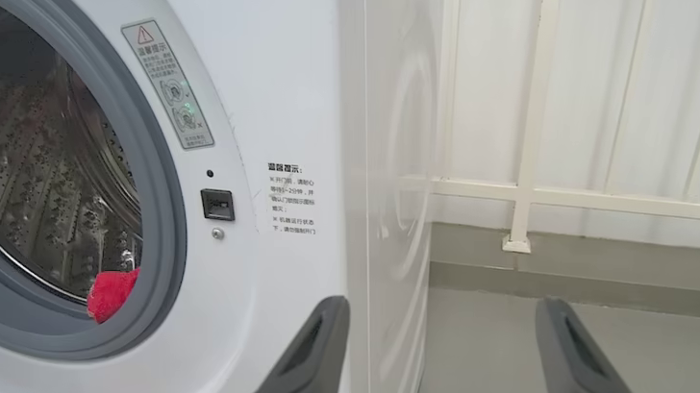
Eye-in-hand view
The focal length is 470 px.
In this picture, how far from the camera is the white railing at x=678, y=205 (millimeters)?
Close to 972 mm.
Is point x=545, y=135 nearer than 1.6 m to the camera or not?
Yes.
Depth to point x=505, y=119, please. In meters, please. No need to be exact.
It's roughly 1.09 m from the lens.
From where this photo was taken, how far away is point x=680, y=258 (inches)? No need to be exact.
Close to 42 in.
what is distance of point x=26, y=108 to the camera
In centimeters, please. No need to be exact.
Point x=26, y=108 sits about 66 cm away.
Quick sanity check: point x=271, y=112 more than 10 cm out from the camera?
Yes.
